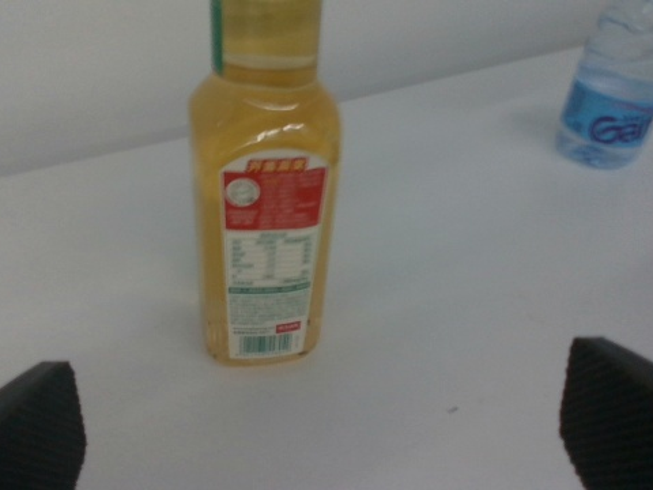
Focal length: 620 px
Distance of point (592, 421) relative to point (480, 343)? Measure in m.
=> 0.242 m.
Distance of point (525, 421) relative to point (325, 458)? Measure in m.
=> 0.102 m.
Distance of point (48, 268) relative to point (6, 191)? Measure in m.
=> 0.091 m.
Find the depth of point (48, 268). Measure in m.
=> 0.361 m.
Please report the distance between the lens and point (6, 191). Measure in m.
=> 0.414 m.
